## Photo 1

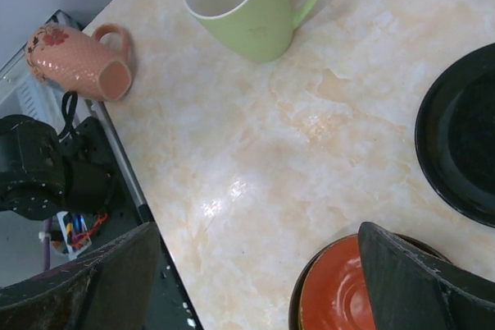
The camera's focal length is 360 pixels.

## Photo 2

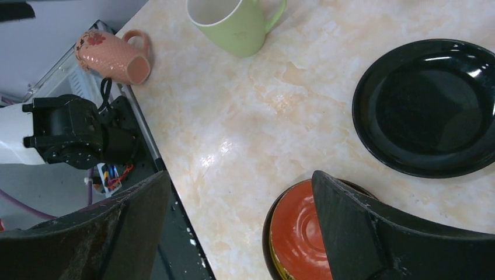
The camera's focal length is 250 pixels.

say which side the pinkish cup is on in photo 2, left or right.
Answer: Left.
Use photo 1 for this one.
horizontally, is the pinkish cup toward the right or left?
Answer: Left.
